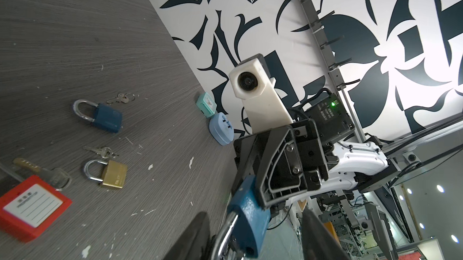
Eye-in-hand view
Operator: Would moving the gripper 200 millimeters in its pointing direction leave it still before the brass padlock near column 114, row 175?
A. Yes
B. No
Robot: B
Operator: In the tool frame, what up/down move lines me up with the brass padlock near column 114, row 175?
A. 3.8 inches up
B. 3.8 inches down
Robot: B
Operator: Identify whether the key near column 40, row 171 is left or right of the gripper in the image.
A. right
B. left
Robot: B
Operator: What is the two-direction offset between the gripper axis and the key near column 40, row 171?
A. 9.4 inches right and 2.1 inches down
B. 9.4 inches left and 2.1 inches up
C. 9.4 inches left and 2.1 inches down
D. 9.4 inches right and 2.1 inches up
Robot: C
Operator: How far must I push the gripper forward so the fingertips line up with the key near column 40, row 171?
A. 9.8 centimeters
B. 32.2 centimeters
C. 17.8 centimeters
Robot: A
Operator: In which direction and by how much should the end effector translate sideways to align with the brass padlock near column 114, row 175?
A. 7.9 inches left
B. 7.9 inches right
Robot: A
